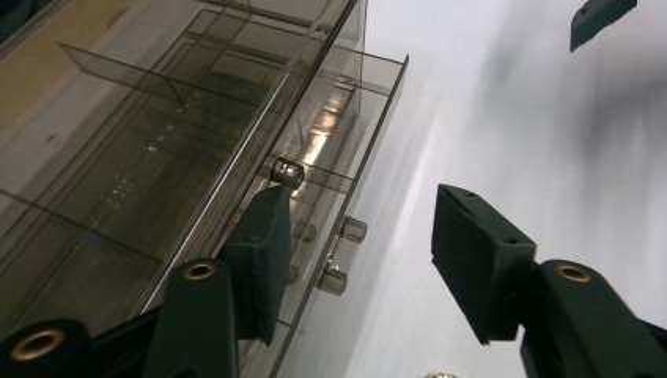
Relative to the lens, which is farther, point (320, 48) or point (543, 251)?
point (543, 251)

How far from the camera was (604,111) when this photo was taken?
253 millimetres

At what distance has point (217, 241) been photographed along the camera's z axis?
10.3 centimetres

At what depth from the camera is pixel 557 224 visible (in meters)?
0.22

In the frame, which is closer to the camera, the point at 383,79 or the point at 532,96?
the point at 383,79

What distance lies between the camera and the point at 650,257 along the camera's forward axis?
0.21 meters

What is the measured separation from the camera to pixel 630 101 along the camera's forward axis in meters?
0.26

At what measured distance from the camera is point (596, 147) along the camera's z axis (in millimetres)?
240

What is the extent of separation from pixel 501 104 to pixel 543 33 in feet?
0.30

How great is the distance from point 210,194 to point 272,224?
0.04 metres

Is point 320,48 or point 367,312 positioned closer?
point 320,48

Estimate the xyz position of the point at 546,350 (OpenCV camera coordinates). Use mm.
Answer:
(40, 30, 63)

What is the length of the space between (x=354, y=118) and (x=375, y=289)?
0.390ft

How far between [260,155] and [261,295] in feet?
0.19

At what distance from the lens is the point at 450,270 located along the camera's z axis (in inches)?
3.58

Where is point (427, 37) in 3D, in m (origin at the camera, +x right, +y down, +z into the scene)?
(0.079, -0.129, 0.289)

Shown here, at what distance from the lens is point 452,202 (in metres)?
0.09

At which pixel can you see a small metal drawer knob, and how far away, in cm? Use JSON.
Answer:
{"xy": [287, 170], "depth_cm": 12.4}
